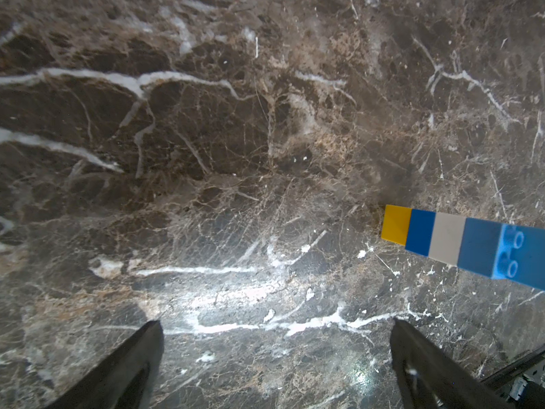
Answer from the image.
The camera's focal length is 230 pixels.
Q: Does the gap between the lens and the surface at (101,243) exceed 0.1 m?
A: yep
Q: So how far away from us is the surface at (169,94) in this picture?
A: approximately 0.141 m
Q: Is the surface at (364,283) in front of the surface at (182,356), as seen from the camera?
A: nope
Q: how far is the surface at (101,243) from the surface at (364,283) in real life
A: approximately 0.217 m
